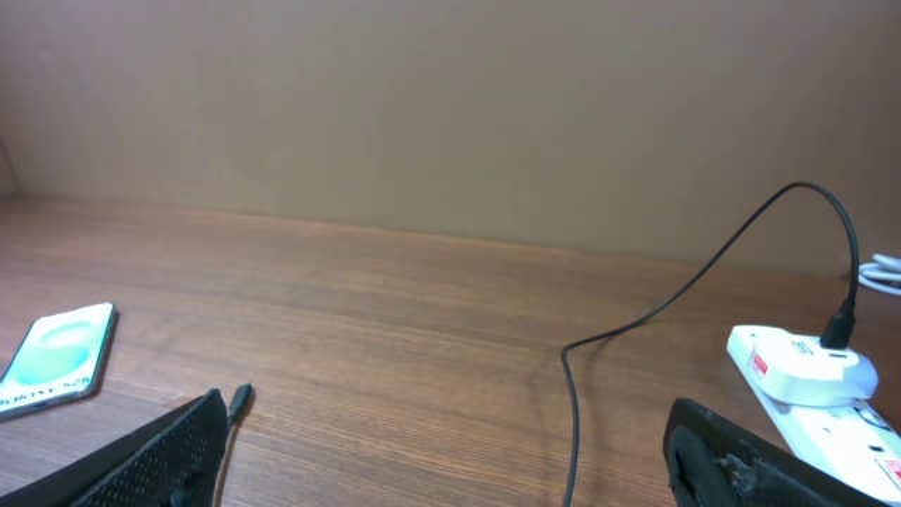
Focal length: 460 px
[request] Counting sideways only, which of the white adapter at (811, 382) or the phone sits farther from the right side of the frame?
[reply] the phone
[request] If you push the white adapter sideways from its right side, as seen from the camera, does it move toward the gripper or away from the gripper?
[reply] toward the gripper
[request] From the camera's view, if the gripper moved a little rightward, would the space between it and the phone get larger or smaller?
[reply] larger
